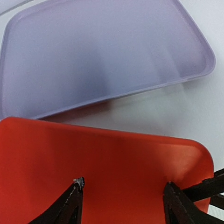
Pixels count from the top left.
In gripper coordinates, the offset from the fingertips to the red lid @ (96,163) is 18mm left, 12mm up and 13mm forward.
